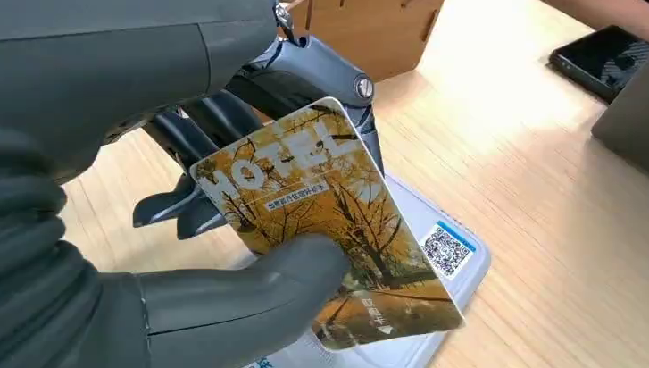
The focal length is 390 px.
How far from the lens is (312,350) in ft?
0.675

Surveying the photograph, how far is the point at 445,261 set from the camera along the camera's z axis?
247 mm

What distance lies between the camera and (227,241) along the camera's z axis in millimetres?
257

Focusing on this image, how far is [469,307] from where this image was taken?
9.45 inches

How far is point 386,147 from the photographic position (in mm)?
316

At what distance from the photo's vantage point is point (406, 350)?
20.8 centimetres

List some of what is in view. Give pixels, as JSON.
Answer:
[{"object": "sensor", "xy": [391, 345]}, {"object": "card", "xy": [334, 224]}]

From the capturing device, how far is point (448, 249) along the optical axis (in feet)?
0.826
